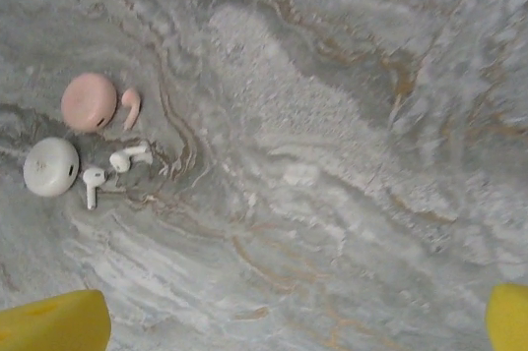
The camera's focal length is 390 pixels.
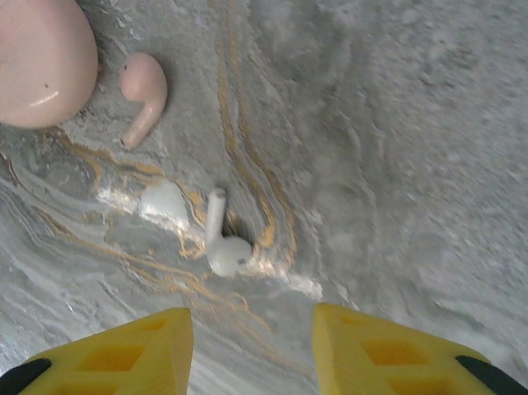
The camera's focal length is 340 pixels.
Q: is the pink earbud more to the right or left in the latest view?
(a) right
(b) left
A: (b)
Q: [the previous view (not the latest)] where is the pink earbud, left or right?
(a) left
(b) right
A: (a)
